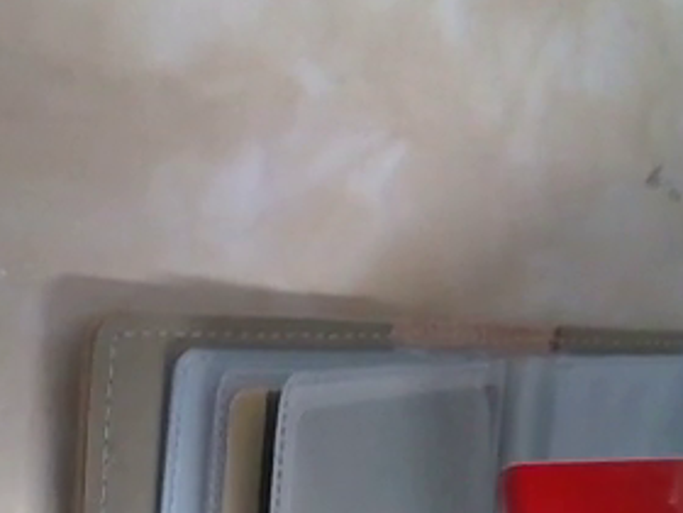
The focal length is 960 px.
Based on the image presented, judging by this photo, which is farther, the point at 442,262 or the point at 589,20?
the point at 589,20

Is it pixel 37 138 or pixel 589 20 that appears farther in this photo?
pixel 589 20

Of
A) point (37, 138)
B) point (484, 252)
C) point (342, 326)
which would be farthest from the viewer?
point (484, 252)

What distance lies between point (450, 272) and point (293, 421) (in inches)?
1.92

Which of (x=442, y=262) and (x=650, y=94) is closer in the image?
(x=442, y=262)

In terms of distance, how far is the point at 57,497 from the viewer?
0.444 feet

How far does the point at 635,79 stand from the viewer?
21.6cm

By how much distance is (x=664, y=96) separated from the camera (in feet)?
0.73

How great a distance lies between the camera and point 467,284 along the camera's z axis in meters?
0.19

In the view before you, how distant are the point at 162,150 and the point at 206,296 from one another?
24mm

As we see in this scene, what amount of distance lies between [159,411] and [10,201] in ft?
0.13

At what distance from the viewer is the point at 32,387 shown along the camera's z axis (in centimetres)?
13.2

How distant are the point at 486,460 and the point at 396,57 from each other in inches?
2.89

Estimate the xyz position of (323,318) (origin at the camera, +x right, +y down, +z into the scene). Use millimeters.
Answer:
(-3, 11, 166)

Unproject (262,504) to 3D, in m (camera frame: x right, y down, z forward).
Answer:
(-0.012, 0.039, 0.149)

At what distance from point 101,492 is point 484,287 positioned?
0.282ft

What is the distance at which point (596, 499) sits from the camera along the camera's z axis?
14.4cm

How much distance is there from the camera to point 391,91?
174 mm

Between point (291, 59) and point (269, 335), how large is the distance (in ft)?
0.15

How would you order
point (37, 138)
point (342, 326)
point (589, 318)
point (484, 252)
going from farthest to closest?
point (589, 318), point (484, 252), point (342, 326), point (37, 138)

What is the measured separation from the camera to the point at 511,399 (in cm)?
18.8

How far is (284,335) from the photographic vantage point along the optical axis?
0.527ft

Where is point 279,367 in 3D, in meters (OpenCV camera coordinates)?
(-0.010, 0.018, 0.159)
